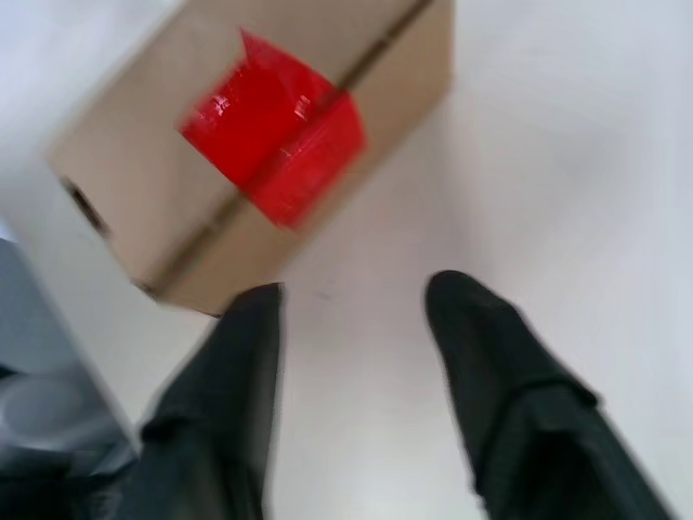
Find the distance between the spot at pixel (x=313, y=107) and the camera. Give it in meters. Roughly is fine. Around 0.14 m
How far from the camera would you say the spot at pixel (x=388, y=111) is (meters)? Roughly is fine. Around 0.16 m
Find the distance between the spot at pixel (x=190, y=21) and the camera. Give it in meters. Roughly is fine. Around 0.17 m
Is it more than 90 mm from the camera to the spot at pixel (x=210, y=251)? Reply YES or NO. YES
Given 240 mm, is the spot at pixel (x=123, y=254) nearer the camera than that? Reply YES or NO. YES
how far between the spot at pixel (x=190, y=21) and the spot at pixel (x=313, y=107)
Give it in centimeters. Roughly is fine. Around 8 cm
